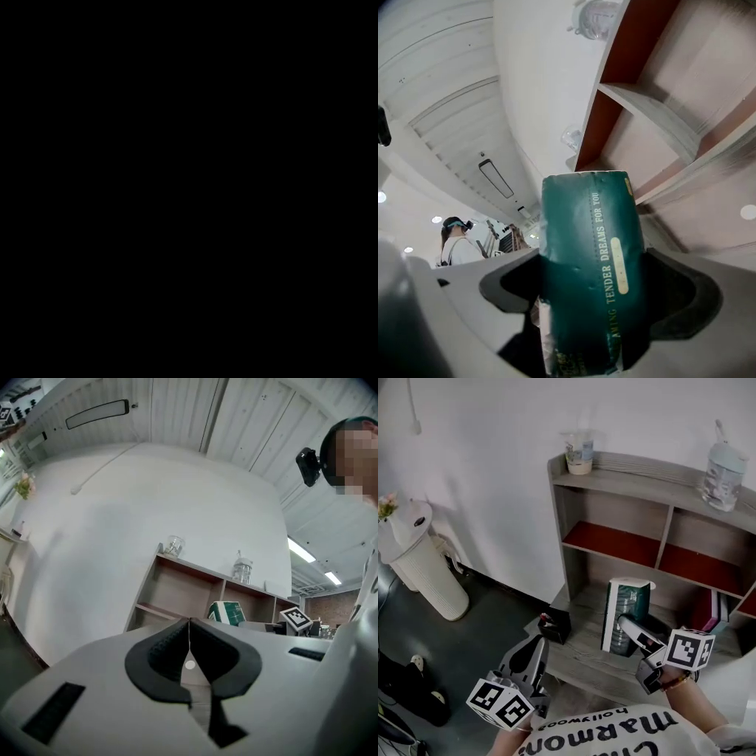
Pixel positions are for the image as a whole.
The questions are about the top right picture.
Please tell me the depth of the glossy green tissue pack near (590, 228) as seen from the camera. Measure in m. 0.084
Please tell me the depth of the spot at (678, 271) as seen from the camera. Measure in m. 0.041
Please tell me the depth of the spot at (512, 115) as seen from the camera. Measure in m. 1.280
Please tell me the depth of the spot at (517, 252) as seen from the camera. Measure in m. 0.083
